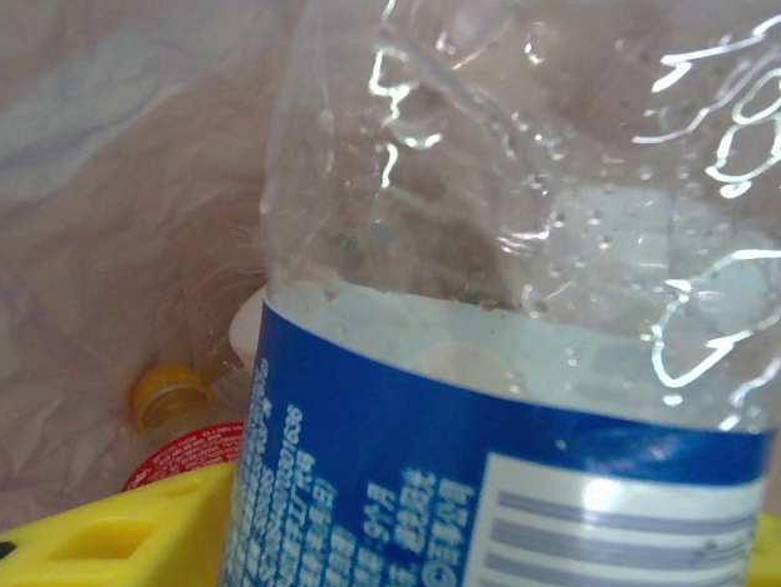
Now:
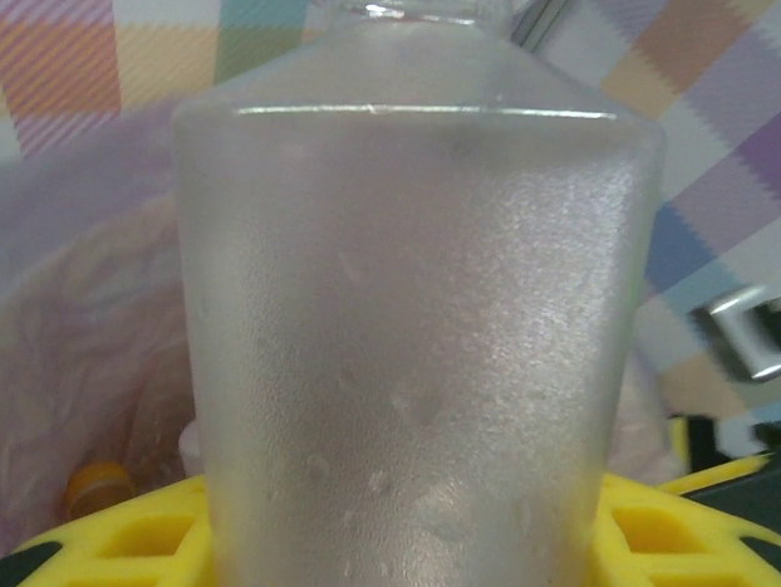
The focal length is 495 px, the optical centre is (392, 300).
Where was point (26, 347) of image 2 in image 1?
[59, 174]
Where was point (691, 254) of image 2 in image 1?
out of view
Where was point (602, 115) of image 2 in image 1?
out of view
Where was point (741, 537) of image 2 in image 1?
out of view
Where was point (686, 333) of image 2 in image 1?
out of view
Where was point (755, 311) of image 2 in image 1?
out of view
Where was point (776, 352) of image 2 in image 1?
out of view
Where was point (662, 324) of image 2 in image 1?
out of view
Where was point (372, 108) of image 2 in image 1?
out of view
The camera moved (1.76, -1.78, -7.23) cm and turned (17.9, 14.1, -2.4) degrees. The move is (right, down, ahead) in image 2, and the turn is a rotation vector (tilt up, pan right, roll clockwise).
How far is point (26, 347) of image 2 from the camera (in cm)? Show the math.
Match in image 1: (59, 174)
Lens distortion: small
Corrected for the turn = (59, 174) rotated by (-17.9, -14.1, 2.4) degrees = (-134, 302)
Disparity in x = -134 - 26 = -160 px
Pixels from centre = -134 - 392 = -526 px
Depth = (focal length · move right - pixels from centre · move ahead) / disparity = (495 · 1.76 - (-526) · (-7.23)) / (-160) = (871.2 - 3802.98) / (-160) = -2931.78 / (-160) = 18.3 cm
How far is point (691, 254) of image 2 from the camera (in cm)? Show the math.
Match in image 1: out of view, so can't triangulate
Depth ≈ 60.8 cm
